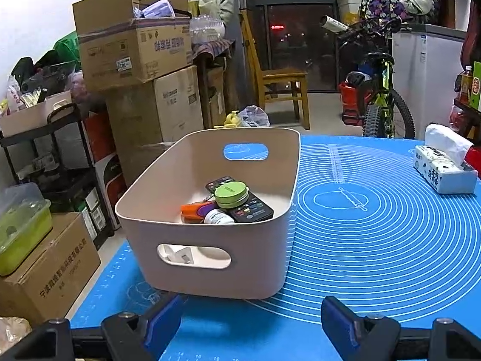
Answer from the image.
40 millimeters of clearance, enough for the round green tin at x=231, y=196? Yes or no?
no
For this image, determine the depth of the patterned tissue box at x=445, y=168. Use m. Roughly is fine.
Roughly 0.52 meters from the viewpoint.
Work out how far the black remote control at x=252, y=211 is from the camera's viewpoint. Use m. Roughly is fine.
The camera is 0.45 meters from the black remote control at x=252, y=211.
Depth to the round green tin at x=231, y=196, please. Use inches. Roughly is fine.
18 inches from the camera.
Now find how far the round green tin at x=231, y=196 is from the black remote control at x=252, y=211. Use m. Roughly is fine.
Somewhere around 0.04 meters.
